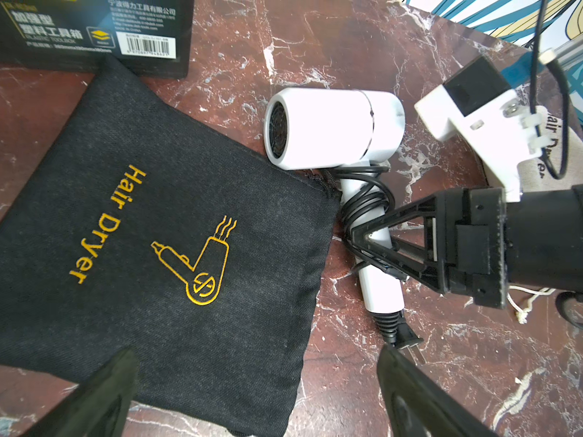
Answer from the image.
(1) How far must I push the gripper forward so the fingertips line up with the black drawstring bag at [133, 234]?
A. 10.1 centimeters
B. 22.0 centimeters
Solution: A. 10.1 centimeters
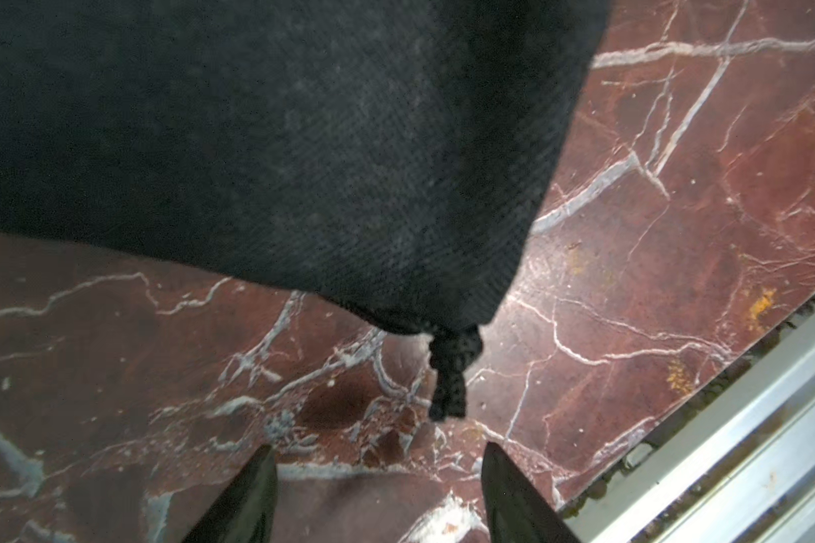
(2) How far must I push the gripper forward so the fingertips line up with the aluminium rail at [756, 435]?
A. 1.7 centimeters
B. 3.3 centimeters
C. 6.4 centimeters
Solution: B. 3.3 centimeters
